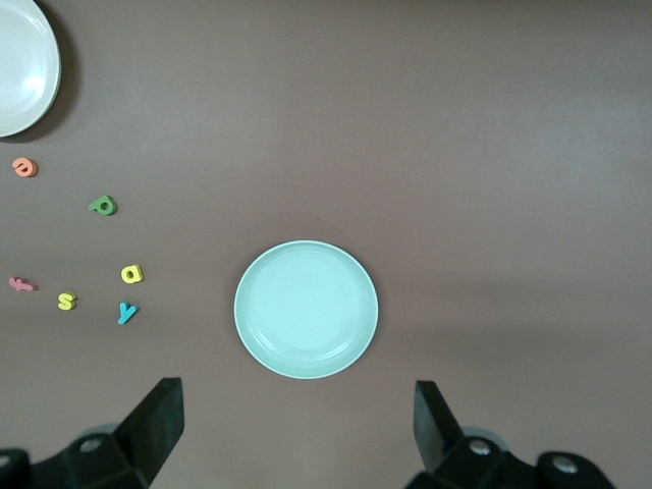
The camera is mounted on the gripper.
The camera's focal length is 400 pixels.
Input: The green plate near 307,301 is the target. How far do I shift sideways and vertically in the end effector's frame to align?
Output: 16 mm to the left, then 64 mm down
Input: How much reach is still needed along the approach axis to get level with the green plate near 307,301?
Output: 393 mm
